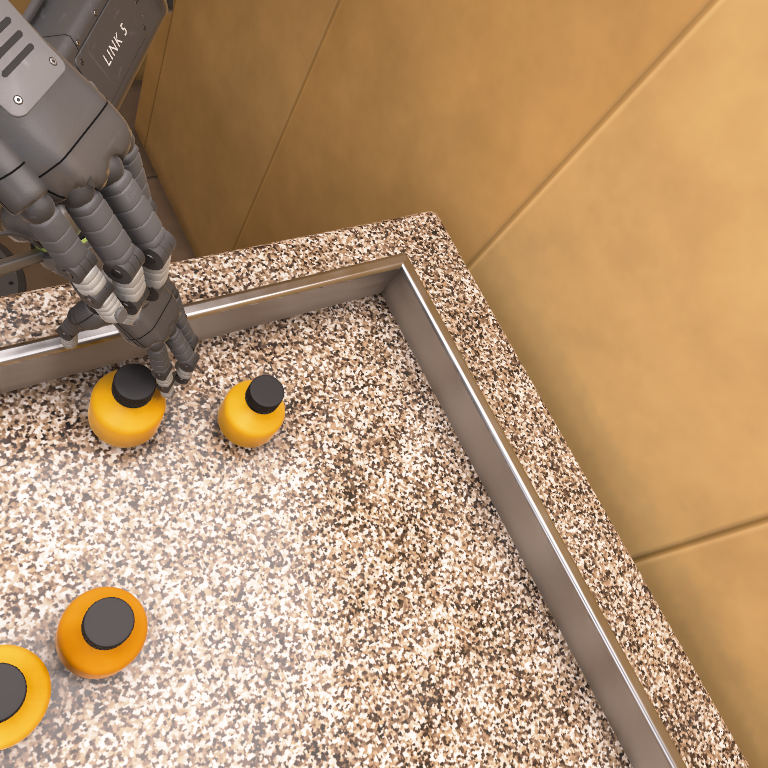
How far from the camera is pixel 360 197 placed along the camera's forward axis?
1.189 metres

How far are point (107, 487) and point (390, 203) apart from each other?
0.659 meters

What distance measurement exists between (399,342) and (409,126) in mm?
374

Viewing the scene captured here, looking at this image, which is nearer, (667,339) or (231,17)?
(667,339)

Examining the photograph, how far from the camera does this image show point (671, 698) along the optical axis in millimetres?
802

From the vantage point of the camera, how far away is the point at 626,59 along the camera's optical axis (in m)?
0.749

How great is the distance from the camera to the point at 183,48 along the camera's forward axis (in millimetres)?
1551

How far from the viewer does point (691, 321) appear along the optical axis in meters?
0.774

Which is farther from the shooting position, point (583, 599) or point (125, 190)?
point (583, 599)

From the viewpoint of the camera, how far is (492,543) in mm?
790

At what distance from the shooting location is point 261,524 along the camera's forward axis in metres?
0.693

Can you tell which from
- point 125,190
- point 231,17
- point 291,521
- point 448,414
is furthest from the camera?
point 231,17

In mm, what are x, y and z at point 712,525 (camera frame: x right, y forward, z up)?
(370, 824, -159)

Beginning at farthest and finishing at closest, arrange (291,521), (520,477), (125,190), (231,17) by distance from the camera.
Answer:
(231,17) > (520,477) > (291,521) > (125,190)

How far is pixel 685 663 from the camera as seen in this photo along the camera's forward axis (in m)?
0.829

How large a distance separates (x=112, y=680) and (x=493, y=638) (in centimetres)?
36.5

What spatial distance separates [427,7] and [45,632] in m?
0.845

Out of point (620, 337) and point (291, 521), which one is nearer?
point (291, 521)

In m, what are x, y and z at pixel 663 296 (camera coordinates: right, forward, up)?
(0.302, 0.792, 0.095)

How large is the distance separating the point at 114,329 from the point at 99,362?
0.159ft

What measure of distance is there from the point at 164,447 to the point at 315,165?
0.735 meters

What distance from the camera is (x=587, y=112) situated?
0.804 metres

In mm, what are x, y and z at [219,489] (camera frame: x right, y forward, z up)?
(-155, 691, -100)
